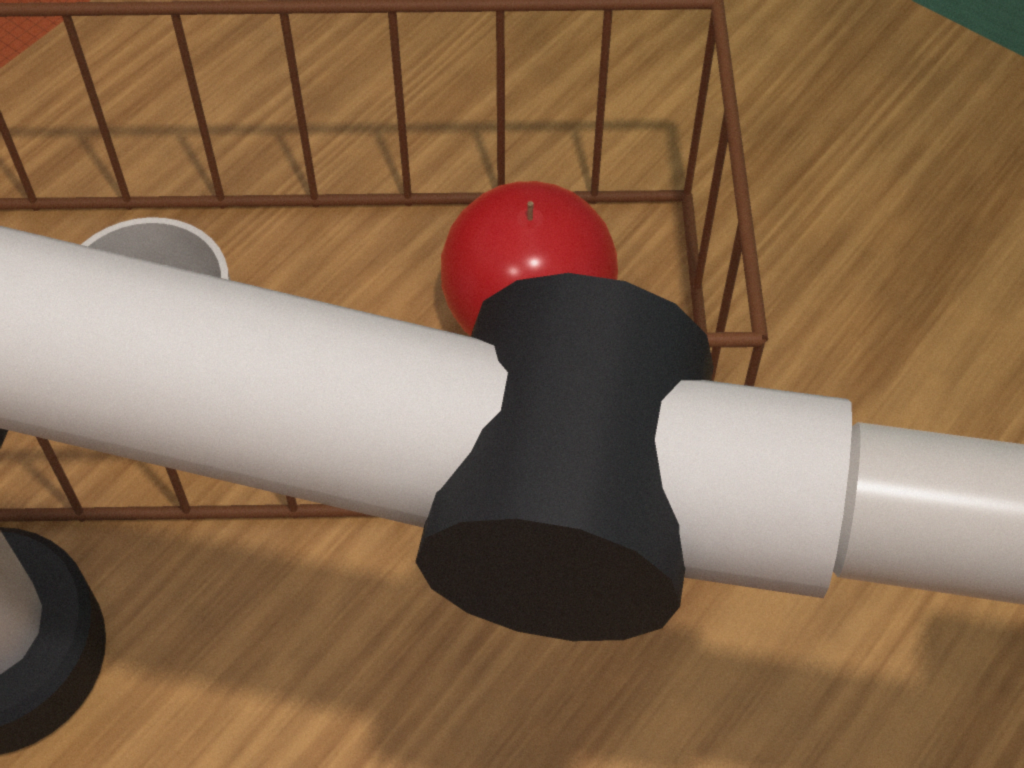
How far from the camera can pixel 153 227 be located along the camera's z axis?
649 millimetres

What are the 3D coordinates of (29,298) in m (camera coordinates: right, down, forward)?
(-0.120, -0.021, 0.376)

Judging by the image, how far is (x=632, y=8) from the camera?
2.132 feet

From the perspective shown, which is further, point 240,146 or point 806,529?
point 240,146

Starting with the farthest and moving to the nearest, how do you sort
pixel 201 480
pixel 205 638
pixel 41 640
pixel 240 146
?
pixel 240 146, pixel 201 480, pixel 205 638, pixel 41 640

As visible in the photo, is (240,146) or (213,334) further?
(240,146)

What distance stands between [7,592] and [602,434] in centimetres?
29.4

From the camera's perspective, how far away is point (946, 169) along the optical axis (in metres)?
0.775

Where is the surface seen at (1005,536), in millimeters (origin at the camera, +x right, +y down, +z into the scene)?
(120, 37, 368)

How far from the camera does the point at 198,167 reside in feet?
2.541

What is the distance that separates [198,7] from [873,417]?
35.2 cm

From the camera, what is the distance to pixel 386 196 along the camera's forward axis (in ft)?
2.480

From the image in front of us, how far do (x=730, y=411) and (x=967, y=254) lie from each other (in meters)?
0.411

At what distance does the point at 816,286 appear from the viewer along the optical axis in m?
0.735

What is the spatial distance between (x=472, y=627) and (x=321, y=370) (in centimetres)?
28.4

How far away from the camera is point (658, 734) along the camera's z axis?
614 millimetres

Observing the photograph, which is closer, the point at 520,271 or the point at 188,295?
the point at 188,295

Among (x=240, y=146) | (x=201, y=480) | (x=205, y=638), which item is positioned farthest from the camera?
(x=240, y=146)

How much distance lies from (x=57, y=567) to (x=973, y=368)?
0.421m

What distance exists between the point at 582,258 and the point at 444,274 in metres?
0.065

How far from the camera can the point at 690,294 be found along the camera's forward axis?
73.2 cm

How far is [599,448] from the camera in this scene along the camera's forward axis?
366 millimetres

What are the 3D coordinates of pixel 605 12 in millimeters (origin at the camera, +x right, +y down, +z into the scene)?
(40, -161, 653)
